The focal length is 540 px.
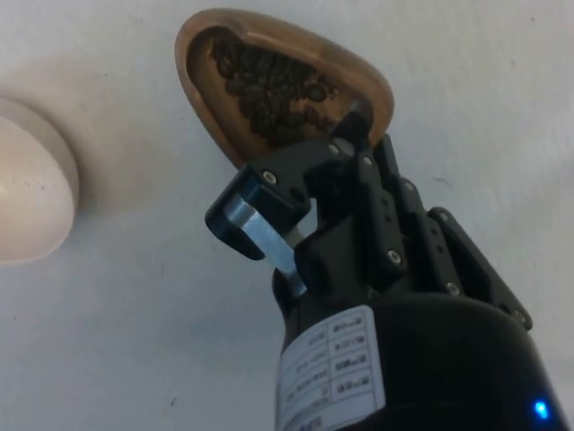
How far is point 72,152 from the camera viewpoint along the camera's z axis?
0.384 metres

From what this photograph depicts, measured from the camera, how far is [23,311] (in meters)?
0.479

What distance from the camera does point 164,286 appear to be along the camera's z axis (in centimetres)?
45.7

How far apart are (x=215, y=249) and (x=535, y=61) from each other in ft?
0.848

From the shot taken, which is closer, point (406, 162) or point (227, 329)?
point (406, 162)

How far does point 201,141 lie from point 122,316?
0.632 ft

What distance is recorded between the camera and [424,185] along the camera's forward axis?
0.391 meters

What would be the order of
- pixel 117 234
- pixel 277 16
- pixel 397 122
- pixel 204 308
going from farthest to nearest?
pixel 204 308 → pixel 117 234 → pixel 397 122 → pixel 277 16

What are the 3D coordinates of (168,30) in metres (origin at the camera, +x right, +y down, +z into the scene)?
(-0.073, -0.118, 0.332)

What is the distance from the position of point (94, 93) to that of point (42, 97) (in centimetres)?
3.5

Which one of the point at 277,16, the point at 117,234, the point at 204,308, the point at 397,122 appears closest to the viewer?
the point at 277,16

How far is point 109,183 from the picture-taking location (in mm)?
398

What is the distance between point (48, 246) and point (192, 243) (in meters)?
0.104

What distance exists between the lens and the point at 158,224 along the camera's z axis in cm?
41.9

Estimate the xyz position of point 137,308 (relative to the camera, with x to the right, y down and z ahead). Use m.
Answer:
(-0.130, 0.072, 0.473)

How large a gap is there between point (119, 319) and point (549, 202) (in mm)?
360

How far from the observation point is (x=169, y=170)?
0.390 metres

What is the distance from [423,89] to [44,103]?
24.8 centimetres

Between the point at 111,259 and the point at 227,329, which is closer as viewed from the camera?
the point at 111,259

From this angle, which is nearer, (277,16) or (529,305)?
(277,16)

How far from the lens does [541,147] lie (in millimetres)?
370

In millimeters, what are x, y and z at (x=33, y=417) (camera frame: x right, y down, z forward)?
(-266, 201, 574)

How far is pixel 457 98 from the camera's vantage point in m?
0.352
